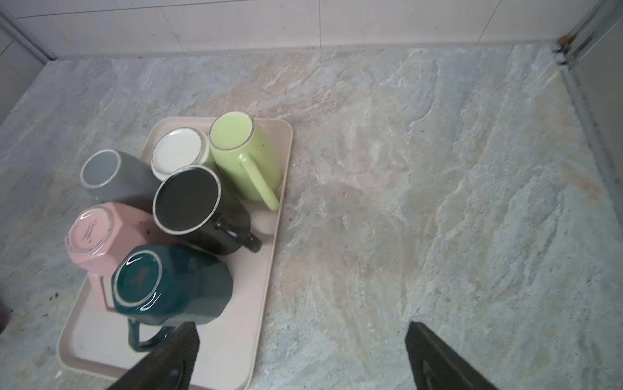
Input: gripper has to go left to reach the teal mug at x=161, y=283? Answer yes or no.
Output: Yes.
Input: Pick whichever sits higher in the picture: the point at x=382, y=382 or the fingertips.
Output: The fingertips.
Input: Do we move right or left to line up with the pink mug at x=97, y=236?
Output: Left.
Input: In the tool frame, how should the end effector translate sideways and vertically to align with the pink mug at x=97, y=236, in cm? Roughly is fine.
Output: Left: 20 centimetres, then down: 4 centimetres.
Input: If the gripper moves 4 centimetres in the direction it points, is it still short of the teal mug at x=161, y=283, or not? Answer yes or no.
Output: Yes.
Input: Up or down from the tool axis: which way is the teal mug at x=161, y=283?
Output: Down.
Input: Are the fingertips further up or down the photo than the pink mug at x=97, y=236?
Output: Down.
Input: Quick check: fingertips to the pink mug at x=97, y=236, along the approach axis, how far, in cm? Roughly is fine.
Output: 13 centimetres.
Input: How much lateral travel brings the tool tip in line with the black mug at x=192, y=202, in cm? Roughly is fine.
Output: Left: 12 centimetres.
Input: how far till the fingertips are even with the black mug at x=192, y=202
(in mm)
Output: 159 millimetres.
